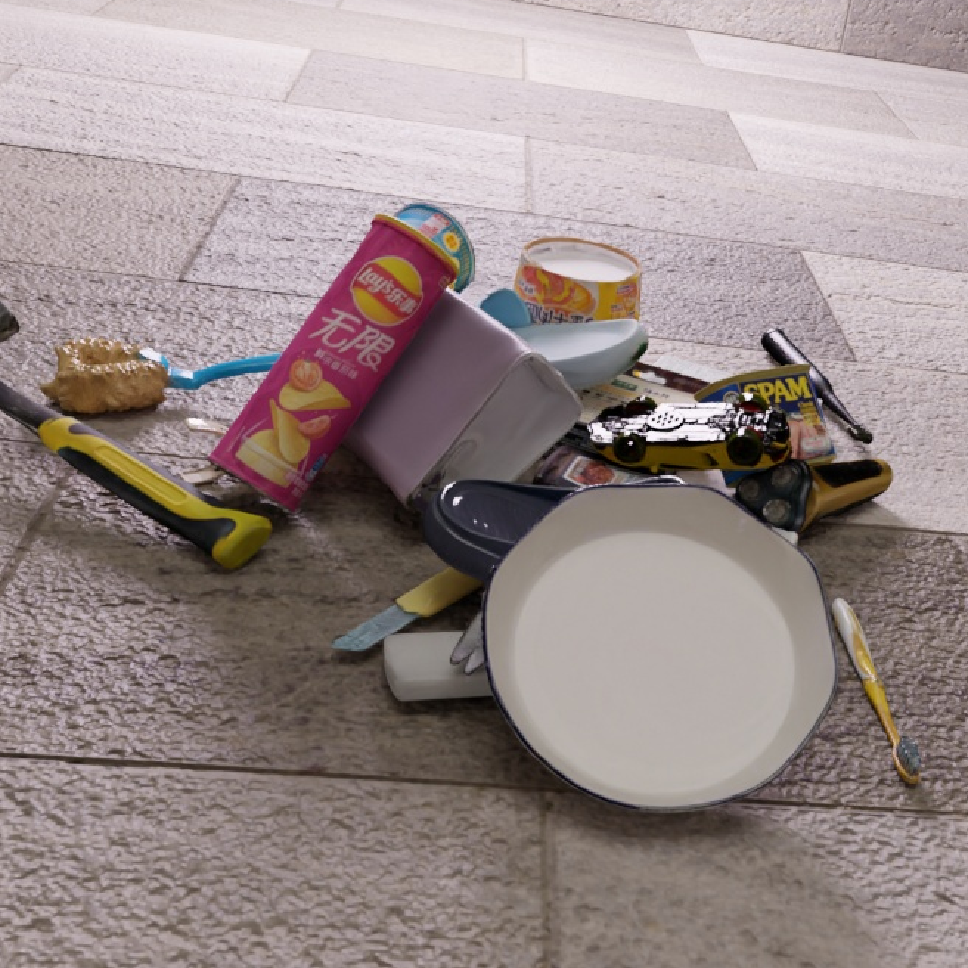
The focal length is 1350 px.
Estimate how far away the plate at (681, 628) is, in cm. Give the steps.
Opposite edges: (483, 646), (835, 646)
True span across the line of sight ≈ 20.4 cm
Span in pixels = 835 − 483 = 352 px
Depth = focal length × true span ÷ span in pixels = 1350 × 20.4 ÷ 352 = 78.2 cm
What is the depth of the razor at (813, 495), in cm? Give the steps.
Opposite edges: (750, 511), (891, 467)
True span across the line of sight ≈ 11.6 cm
Span in pixels = √((891 − 750)² + (511 − 467)²) = 148 px
Depth = focal length × true span ÷ span in pixels = 1350 × 11.6 ÷ 148 = 105.8 cm
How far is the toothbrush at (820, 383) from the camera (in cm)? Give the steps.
Opposite edges: (765, 331), (870, 443)
True span across the line of sight ≈ 14.4 cm
Span in pixels = √((870 − 765)² + (443 − 331)²) = 154 px
Depth = focal length × true span ÷ span in pixels = 1350 × 14.4 ÷ 154 = 126.2 cm
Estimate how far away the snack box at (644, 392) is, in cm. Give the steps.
Opposite edges: (681, 360), (638, 471)
True span across the line of sight ≈ 9.8 cm
Span in pixels = √((681 − 638)² + (471 − 360)²) = 119 px
Depth = focal length × true span ÷ span in pixels = 1350 × 9.8 ÷ 119 = 111.2 cm
